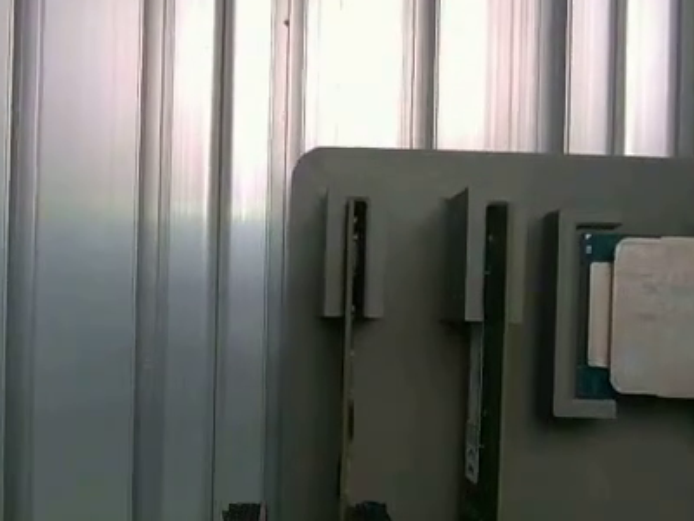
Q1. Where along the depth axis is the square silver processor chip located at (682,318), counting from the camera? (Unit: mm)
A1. 192 millimetres

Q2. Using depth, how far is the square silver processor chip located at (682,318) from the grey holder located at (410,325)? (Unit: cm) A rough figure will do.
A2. 7 centimetres

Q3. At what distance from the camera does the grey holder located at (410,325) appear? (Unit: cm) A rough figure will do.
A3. 20 centimetres

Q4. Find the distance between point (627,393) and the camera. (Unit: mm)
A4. 189 millimetres

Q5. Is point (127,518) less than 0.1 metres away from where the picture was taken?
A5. nope

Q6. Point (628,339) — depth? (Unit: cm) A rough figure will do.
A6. 19 centimetres

